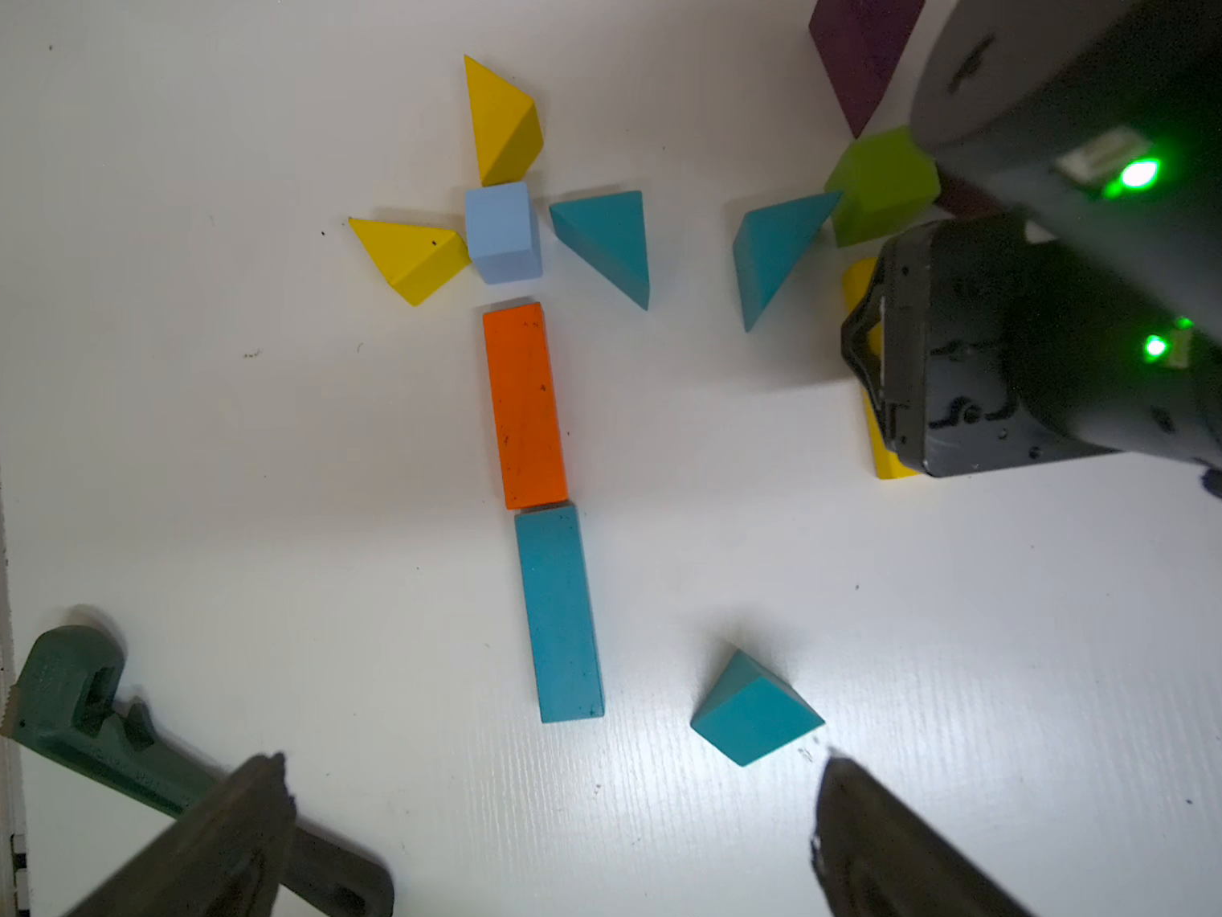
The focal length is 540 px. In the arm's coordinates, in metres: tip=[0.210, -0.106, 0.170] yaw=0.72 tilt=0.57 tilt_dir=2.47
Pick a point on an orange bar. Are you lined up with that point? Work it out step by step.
Orange bar: pixel (525, 404)
Spot straight below the gripper: (589, 631)
Offset right in the image ≈ -0.029 m
Offset up in the image ≈ 0.097 m
Image right, in the arm's axes = (cos(yaw), sin(yaw)) = (cos(0.72), sin(0.72)) = (0.752, 0.659)
Image up, in the arm's axes = (-sin(yaw), cos(yaw)) = (-0.659, 0.752)
Move = offset right × image right + offset up × image up = -0.029 × (0.752, 0.659) + 0.097 × (-0.659, 0.752) = (-0.086, 0.054) m
Target = tip + move = (0.210, -0.106) + (-0.086, 0.054) = (0.124, -0.052) m
Length of the move = √((-0.086)² + 0.054²) = 0.102 m
Lined up (within 0.02 m)? 0.102 ≥ 0.02, so no
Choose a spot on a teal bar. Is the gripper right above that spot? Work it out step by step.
Teal bar: pixel (557, 615)
Spot straight below the gripper: (589, 631)
Offset right in the image ≈ -0.014 m
Offset up in the image ≈ 0.007 m
Image right, in the arm's axes = (cos(yaw), sin(yaw)) = (cos(0.72), sin(0.72)) = (0.752, 0.659)
Image up, in the arm's axes = (-sin(yaw), cos(yaw)) = (-0.659, 0.752)
Move = offset right × image right + offset up × image up = -0.014 × (0.752, 0.659) + 0.007 × (-0.659, 0.752) = (-0.015, -0.004) m
Target = tip + move = (0.210, -0.106) + (-0.015, -0.004) = (0.195, -0.110) m
Length of the move = √((-0.015)² + (-0.004)²) = 0.016 m
Lined up (within 0.02 m)? 0.016 < 0.02, so yes
